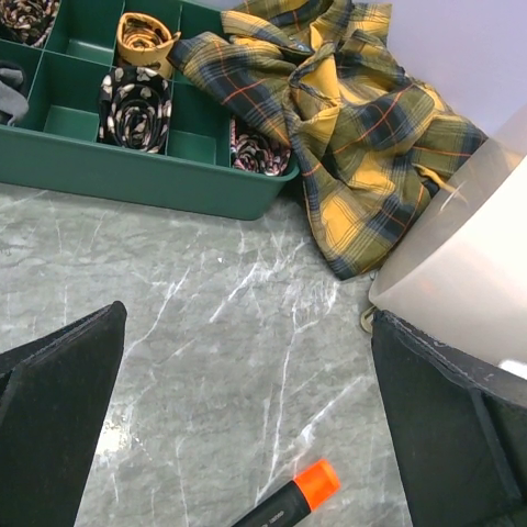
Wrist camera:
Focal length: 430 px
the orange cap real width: 3.2 cm
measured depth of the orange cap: 34.2 cm
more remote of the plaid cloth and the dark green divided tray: the plaid cloth
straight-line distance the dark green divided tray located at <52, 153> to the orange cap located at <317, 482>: 34.3 cm
